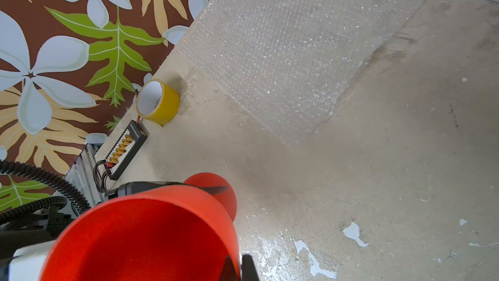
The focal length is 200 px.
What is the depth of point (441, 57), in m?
0.27
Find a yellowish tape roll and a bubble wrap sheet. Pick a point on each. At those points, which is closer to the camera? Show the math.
Yellowish tape roll: pixel (163, 102), depth ≈ 44.0 cm
Bubble wrap sheet: pixel (282, 38), depth ≈ 39.0 cm
Comparison: 39.0 < 44.0
Closer to the camera: bubble wrap sheet
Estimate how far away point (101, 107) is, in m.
0.58
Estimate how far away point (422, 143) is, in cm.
25.9
